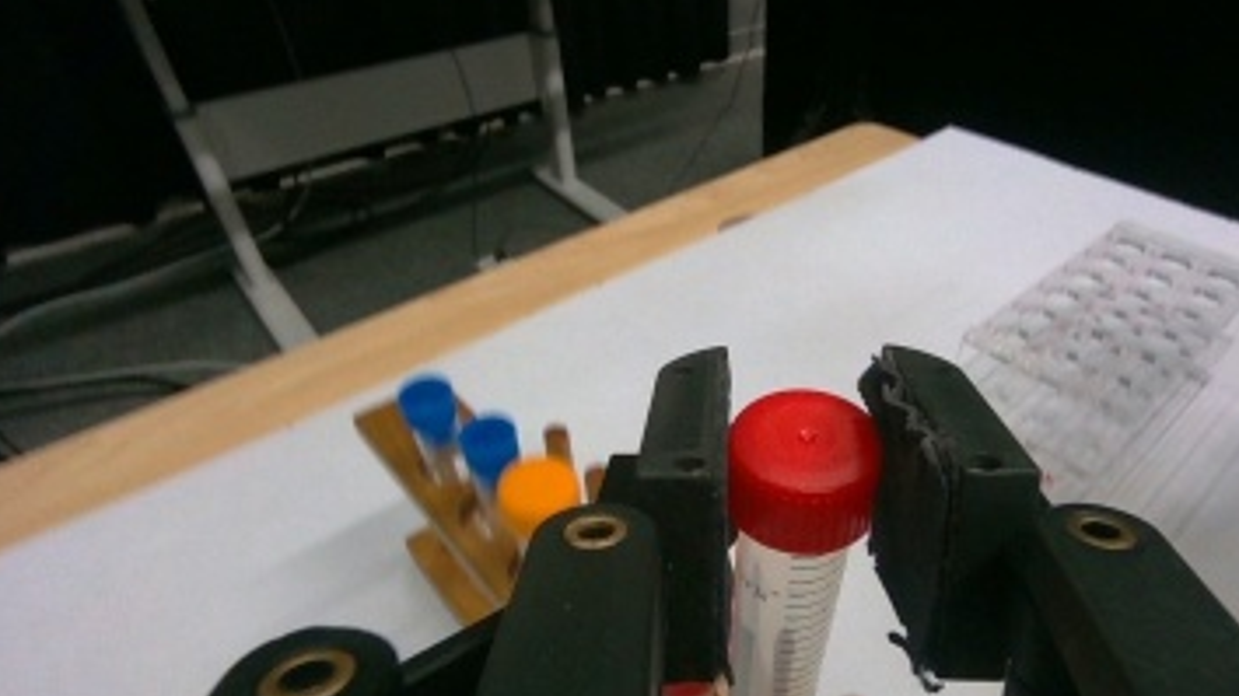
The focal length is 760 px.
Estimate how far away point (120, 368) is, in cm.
141.0
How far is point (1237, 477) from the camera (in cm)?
37.1
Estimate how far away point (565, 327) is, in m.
0.467
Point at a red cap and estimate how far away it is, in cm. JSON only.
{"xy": [806, 445], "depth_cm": 9.2}
